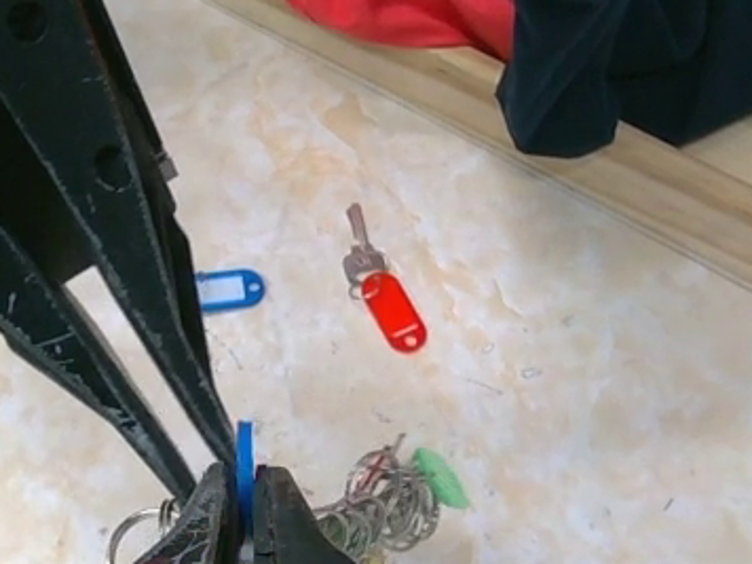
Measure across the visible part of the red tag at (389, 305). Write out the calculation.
Real span ≈ 4.7 cm
Edges: (373, 276), (415, 349)
Apparent span = sqrt((415 - 373)^2 + (349 - 276)^2) = 84 px
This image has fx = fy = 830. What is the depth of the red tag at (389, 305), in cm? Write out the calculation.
Depth = focal length * real span / apparent span = 830 * 4.7 / 84 = 46.4 cm
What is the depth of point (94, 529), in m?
0.404
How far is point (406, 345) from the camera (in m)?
0.437
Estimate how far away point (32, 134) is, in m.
0.159
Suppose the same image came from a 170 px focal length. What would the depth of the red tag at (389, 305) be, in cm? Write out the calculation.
Depth = focal length * real span / apparent span = 170 * 4.7 / 84 = 9.5 cm
